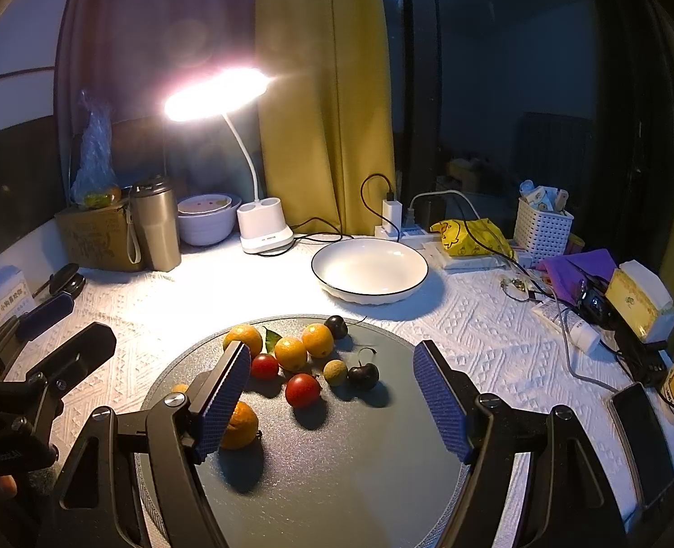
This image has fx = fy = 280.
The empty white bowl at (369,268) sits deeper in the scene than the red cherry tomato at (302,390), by 23 cm.
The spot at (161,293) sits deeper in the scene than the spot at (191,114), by 5 cm.
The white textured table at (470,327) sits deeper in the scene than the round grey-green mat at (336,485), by 16 cm.
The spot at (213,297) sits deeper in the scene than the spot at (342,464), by 20 cm.
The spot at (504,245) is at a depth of 43 cm.
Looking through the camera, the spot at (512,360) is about 27 cm away.
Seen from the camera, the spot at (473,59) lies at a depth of 42 cm.
